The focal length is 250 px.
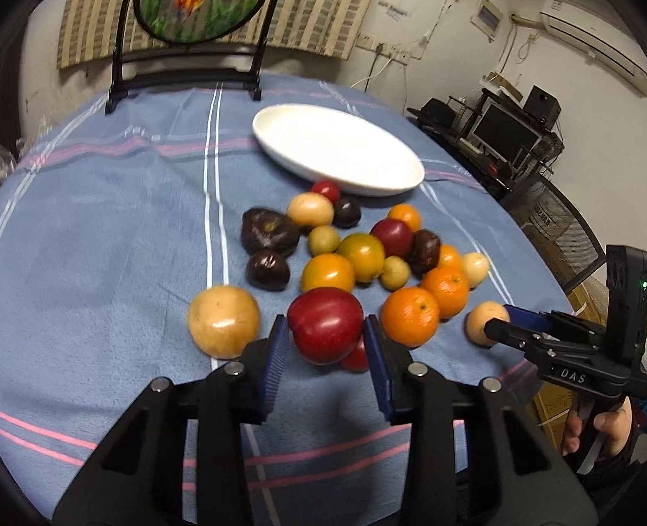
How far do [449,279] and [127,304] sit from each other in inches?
9.61

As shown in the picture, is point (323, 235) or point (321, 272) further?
point (323, 235)

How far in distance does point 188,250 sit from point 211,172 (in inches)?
4.72

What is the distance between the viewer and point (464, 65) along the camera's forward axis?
1.035 m

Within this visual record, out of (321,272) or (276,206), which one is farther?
(276,206)

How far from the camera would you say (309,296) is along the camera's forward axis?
0.121 m

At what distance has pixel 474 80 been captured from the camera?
110.0 centimetres

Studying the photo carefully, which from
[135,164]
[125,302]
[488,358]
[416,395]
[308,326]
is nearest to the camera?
[416,395]

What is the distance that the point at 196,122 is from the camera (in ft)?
1.036

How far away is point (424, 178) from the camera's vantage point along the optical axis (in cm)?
38.3

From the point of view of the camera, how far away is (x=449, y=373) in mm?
164

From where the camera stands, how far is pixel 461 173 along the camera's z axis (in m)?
0.464

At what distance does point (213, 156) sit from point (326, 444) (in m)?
0.310

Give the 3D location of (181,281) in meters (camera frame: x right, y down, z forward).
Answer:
(-0.102, 0.014, 0.161)

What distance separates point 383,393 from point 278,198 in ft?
0.720

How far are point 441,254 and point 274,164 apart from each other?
214mm

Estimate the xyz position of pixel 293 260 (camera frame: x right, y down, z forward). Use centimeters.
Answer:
(-2.4, -0.2, 20.4)

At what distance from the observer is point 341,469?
10.2cm

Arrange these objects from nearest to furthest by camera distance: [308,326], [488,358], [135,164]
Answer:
[308,326], [488,358], [135,164]

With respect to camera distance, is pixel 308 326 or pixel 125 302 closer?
pixel 308 326

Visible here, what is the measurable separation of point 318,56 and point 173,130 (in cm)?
104.4

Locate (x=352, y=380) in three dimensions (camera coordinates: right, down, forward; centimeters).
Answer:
(1.8, 7.5, 14.9)

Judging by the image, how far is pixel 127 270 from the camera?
0.148 meters
